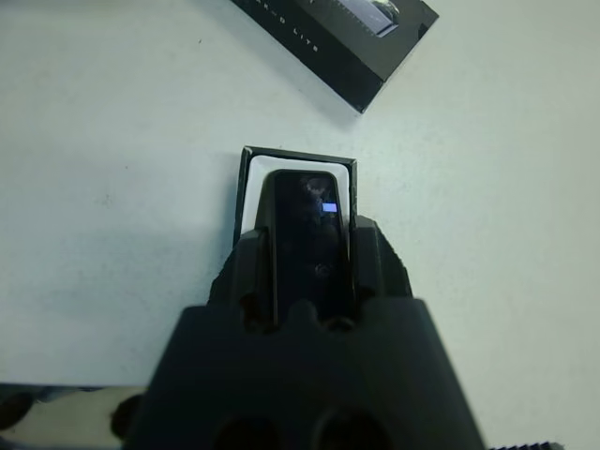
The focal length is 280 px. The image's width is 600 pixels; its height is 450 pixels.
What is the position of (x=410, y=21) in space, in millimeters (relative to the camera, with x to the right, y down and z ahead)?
(48, -104, 130)

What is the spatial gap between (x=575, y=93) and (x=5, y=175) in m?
0.33

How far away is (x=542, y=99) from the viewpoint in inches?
7.04

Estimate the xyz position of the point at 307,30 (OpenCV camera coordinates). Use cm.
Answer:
(-0.1, -9.7, 12.7)

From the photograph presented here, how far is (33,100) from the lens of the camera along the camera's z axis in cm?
11.6

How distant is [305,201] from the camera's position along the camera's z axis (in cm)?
10.7

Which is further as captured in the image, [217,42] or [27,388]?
[217,42]

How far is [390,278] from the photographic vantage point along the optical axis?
79 mm

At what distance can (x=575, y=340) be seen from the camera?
0.17 m

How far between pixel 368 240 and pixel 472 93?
5.49 inches

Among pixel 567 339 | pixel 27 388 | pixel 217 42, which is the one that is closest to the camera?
pixel 27 388

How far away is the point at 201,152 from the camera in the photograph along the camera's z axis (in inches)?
5.07

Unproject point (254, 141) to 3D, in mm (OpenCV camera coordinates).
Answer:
(-27, -48, 135)

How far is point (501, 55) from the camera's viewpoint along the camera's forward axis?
0.17 meters

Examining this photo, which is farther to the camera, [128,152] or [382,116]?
[382,116]

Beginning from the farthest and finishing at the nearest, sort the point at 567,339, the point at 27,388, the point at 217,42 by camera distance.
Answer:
the point at 567,339
the point at 217,42
the point at 27,388

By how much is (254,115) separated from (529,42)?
0.20 metres

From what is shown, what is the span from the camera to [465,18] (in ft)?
0.56

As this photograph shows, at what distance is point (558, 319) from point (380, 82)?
0.561 ft

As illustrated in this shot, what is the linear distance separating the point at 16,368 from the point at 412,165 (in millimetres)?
201

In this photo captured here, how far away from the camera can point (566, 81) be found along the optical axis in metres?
0.19

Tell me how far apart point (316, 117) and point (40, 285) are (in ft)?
0.47
